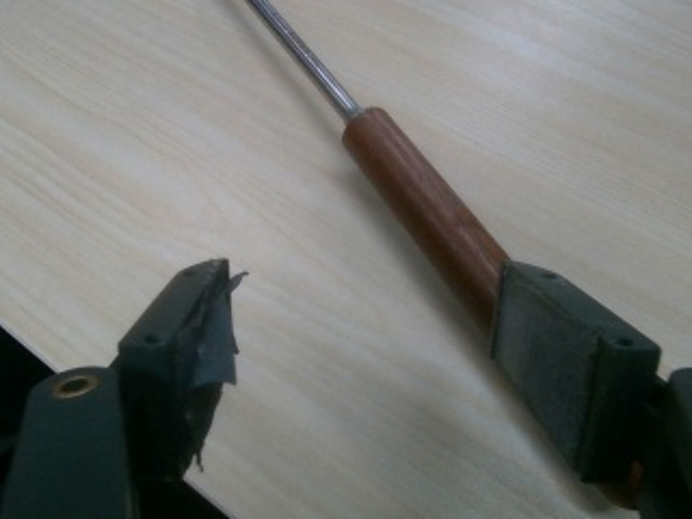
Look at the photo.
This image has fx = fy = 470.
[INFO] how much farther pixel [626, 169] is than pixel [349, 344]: 1.2 inches
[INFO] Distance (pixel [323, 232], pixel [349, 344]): 1.5 inches
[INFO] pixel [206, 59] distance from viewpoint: 7.2 inches
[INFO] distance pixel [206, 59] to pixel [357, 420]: 5.8 inches
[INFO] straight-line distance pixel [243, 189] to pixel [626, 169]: 5.5 inches
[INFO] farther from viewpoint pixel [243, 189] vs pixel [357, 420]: Pixel [243, 189]
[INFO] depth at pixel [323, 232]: 6.2 inches
